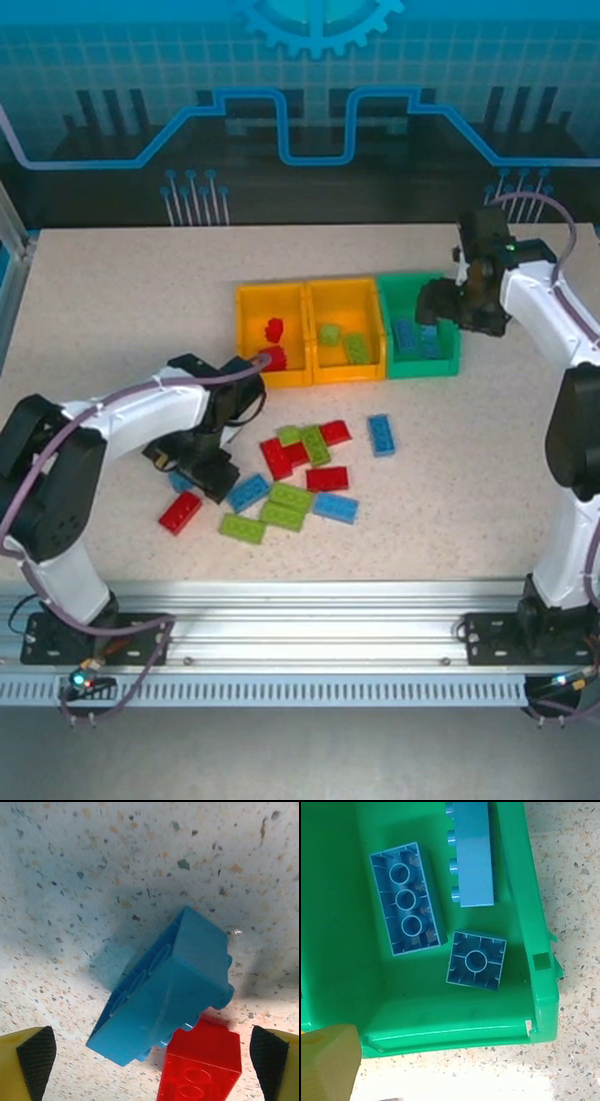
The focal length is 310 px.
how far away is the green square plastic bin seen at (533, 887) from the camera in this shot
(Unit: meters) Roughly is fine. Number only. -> 0.12
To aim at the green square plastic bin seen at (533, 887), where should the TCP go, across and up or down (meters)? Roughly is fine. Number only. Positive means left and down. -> -0.02, -0.03
